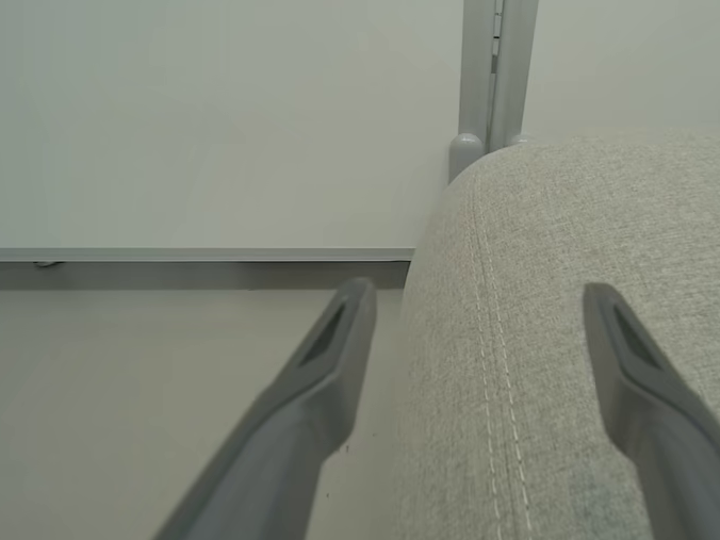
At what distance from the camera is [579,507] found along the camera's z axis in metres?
0.12

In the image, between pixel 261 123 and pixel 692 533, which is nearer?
pixel 692 533

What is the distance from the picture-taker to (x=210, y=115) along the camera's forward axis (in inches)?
24.19

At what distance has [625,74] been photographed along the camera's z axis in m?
0.53

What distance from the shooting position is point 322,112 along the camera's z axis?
0.60 metres

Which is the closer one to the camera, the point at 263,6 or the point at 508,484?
the point at 508,484

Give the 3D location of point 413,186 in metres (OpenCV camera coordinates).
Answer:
(0.067, -0.102, 0.640)

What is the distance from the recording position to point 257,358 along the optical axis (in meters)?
0.66

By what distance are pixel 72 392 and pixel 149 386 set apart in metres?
0.08

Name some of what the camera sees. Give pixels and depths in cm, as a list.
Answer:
- grey post (519, 11): 51.2 cm

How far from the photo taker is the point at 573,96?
553mm

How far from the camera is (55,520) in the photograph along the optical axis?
515 mm

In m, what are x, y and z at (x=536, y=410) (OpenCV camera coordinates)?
(0.053, 0.043, 0.152)

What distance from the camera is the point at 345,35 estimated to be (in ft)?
1.80

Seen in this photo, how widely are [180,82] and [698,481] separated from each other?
62.6 cm

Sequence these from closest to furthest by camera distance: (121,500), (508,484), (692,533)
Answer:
(692,533) → (508,484) → (121,500)

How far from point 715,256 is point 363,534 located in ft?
1.30

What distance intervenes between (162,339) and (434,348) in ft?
1.82
